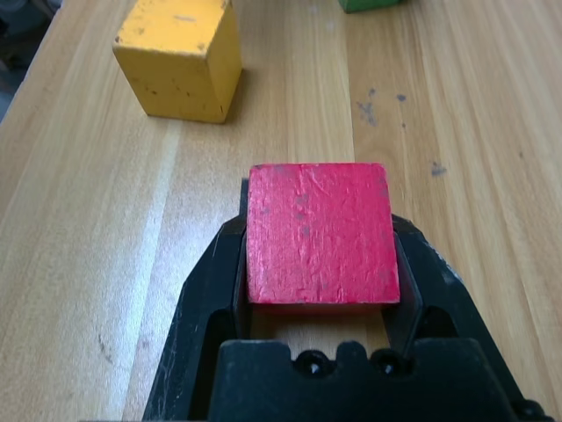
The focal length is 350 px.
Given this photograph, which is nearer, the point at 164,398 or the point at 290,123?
the point at 164,398

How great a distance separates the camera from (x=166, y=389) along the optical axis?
66 mm

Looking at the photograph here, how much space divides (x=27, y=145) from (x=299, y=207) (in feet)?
0.463

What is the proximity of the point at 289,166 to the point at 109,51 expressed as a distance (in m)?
0.147

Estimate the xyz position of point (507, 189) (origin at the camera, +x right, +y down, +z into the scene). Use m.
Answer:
(0.097, -0.009, 0.143)

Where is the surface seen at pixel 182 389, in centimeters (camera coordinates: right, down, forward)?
(-1.8, 3.4, 6.6)

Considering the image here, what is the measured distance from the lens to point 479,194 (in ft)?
0.468

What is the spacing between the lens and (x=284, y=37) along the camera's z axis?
0.628ft

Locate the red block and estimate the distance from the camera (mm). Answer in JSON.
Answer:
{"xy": [318, 233], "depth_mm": 99}

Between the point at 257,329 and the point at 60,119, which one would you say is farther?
the point at 60,119

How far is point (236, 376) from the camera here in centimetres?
5.8

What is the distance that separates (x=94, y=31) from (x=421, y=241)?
0.208 metres

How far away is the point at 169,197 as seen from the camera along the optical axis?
14.7 cm

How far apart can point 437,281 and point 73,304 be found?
124 millimetres

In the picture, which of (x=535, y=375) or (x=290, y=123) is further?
(x=290, y=123)

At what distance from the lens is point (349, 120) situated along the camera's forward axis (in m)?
0.164

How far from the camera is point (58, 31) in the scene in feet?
0.645

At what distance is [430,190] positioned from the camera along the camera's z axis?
0.144 m
